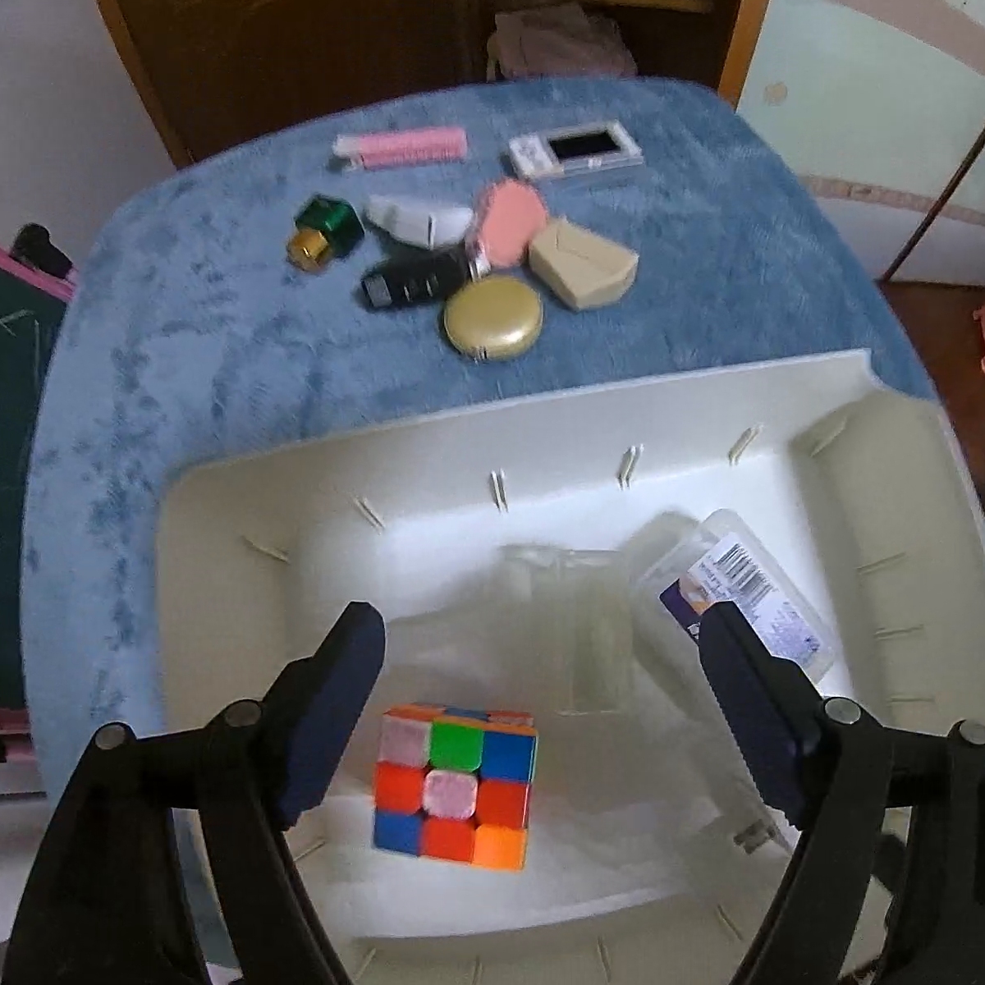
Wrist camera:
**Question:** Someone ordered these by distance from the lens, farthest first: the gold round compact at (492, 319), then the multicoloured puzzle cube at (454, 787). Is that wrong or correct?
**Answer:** Correct.

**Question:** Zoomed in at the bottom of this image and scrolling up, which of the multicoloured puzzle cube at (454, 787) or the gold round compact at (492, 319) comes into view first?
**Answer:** The multicoloured puzzle cube.

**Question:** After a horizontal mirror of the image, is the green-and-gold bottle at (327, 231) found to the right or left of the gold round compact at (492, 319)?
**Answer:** Right.

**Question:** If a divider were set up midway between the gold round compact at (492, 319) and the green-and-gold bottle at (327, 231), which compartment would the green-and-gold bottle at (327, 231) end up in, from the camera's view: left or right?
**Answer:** Left.

